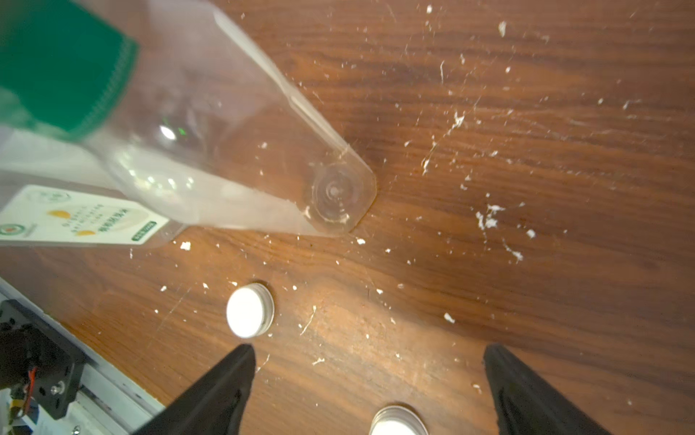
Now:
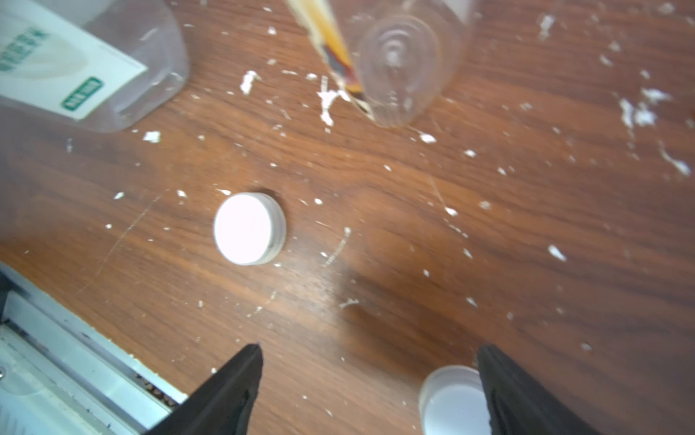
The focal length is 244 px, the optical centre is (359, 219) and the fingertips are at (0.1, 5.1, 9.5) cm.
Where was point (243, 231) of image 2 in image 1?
[245, 313]
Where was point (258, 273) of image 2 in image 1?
[257, 342]
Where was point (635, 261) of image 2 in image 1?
[499, 321]
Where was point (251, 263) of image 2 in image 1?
[251, 335]
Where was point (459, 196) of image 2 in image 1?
[384, 280]
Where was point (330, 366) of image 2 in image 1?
[308, 410]
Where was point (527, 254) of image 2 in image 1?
[430, 320]
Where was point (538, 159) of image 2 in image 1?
[430, 253]
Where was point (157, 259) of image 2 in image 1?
[189, 334]
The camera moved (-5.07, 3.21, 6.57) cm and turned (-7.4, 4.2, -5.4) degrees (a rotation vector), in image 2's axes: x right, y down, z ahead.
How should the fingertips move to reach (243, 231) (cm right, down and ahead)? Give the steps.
Same point in image 1: (245, 313)
Lens distortion: small, but non-square pixels can throw off triangulation
Depth by eye ~ 14.1 cm
Right of the camera = (x - centre x) * depth / focal length = (243 - 359) * 14.1 / 244 = -6.7 cm
Down from the camera = (y - centre y) * depth / focal length = (231 - 219) * 14.1 / 244 = 0.7 cm
From the fingertips = (right, down, depth) - fingertips = (-6.7, 0.7, 14.1) - (0.1, 5.1, 9.5) = (-6.8, -4.4, 4.6) cm
If I closed now, would that point be between the fingertips? no
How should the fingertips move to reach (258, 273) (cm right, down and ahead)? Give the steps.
Same point in image 1: (257, 342)
Lens distortion: small
With the camera's turn undone = (257, 342) rotated by (7.4, -4.2, 5.4) degrees = (232, 298)
Disparity in x = 232 - 258 = -26 px
Pixels from centre = 232 - 359 = -127 px
Depth = (focal length * move right - pixels from centre * move ahead) / disparity = (244 * (-5.07) - (-127) * 6.57) / (-26) = (-1237.08 - (-834.39)) / (-26) = -402.69 / (-26) = 15.5 cm
Right of the camera ~ -6.5 cm
Down from the camera ~ 3.3 cm
From the fingertips = (right, down, depth) - fingertips = (-6.5, 3.3, 15.5) - (0.1, 5.1, 9.5) = (-6.6, -1.8, 6.0) cm
If I closed now, would that point be between the fingertips? no
